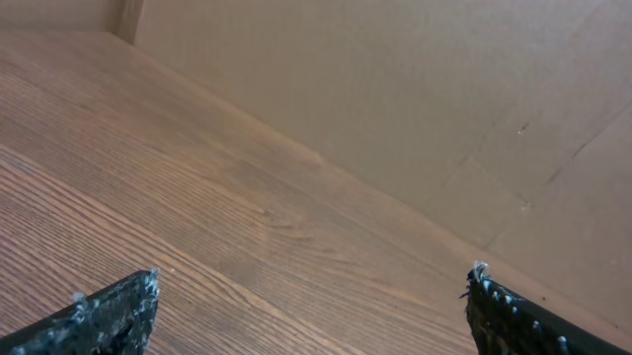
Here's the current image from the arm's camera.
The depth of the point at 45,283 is 22.3 cm.
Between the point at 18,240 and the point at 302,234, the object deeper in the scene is the point at 302,234.
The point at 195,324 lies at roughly 24.8 cm from the camera.
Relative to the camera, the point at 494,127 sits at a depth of 55.0 cm.
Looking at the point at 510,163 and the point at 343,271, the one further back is the point at 510,163.
